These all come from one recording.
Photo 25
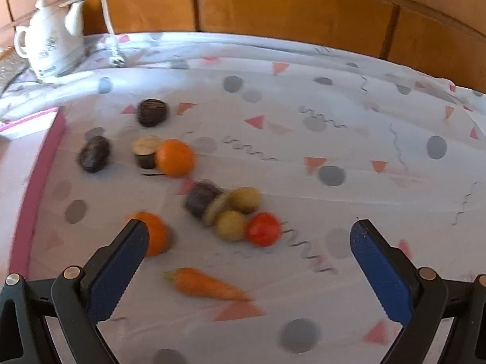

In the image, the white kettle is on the left.
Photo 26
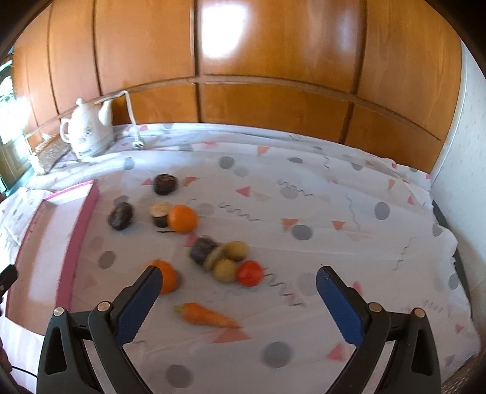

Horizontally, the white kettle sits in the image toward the left.
